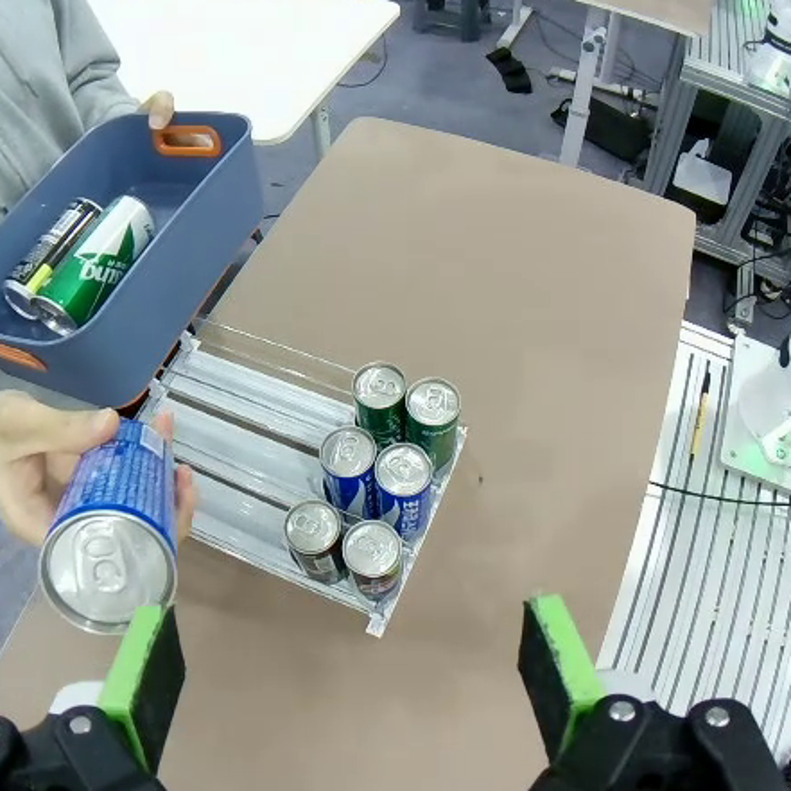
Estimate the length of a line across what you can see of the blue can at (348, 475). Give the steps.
Physical size ≈ 4.3 cm
Edges: (325, 475), (373, 475)
Apparent size = 373 − 325 = 48 px
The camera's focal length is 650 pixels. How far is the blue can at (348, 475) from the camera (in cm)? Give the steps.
Depth = focal length × physical size ÷ apparent size = 650 × 4.3 ÷ 48 = 58.2 cm
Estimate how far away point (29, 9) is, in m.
0.519
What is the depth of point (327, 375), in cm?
78.2
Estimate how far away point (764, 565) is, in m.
0.756
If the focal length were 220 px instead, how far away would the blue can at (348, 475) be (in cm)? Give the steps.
Depth = focal length × physical size ÷ apparent size = 220 × 4.3 ÷ 48 = 19.7 cm
